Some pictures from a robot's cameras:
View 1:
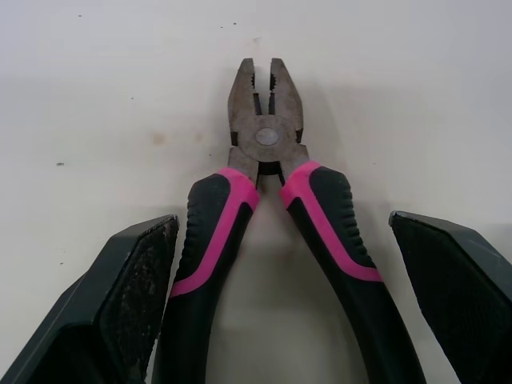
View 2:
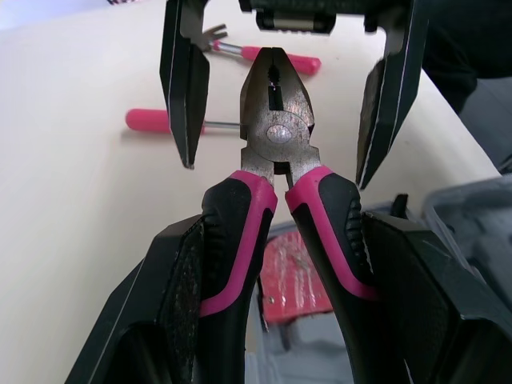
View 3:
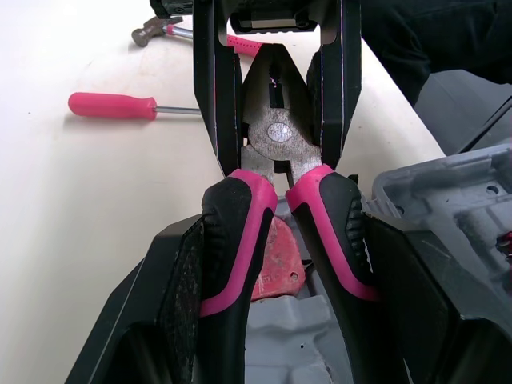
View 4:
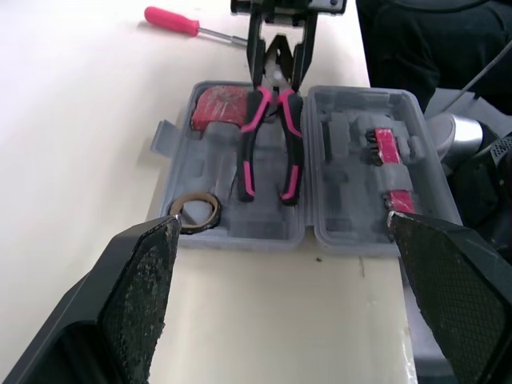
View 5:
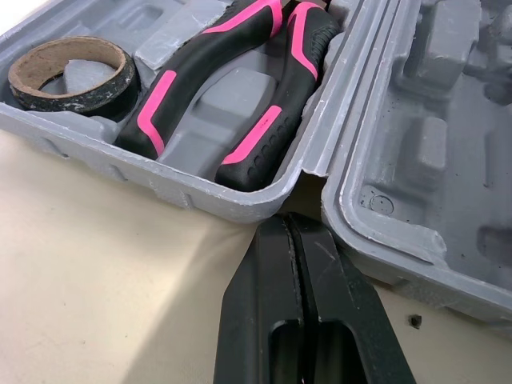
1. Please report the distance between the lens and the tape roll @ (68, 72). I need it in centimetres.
around 11.6 centimeters
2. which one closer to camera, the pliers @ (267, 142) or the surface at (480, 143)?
the pliers @ (267, 142)
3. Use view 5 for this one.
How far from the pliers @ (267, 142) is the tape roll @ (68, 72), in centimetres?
around 8.3 centimeters
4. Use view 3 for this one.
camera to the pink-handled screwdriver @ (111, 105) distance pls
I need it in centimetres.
around 30.3 centimeters
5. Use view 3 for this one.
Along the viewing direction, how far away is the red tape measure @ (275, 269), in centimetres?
around 18.7 centimeters
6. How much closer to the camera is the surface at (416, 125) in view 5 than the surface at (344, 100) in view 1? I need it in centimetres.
2.6 centimeters
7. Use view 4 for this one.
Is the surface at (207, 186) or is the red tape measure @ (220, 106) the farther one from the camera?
the red tape measure @ (220, 106)
